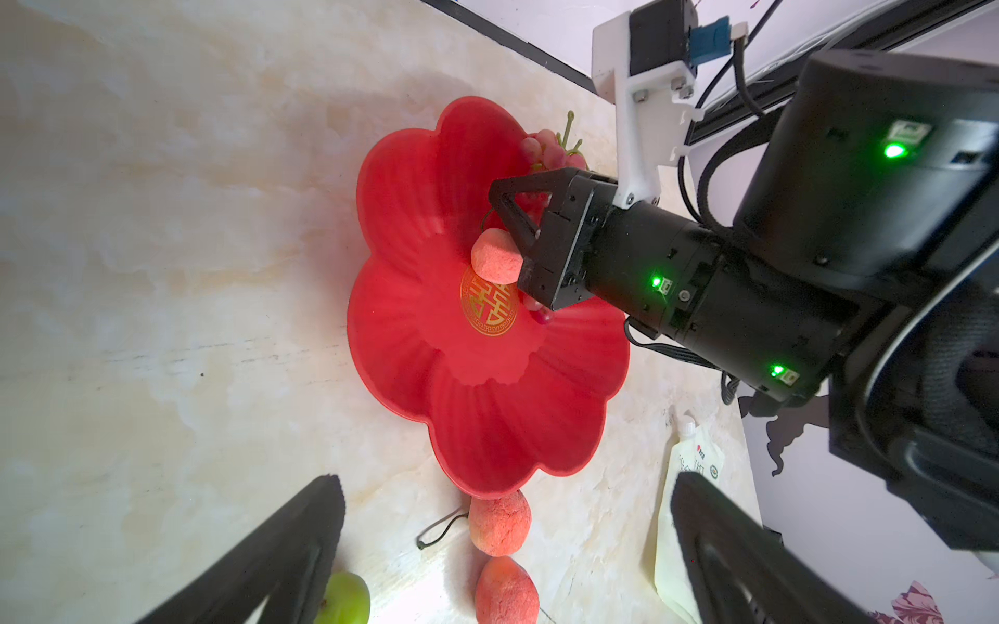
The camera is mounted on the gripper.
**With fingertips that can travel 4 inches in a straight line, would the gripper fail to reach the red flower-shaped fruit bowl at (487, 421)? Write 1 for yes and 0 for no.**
1

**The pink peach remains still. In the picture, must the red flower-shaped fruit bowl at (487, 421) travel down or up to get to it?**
up

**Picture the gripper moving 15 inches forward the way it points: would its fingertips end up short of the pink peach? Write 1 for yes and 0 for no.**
0

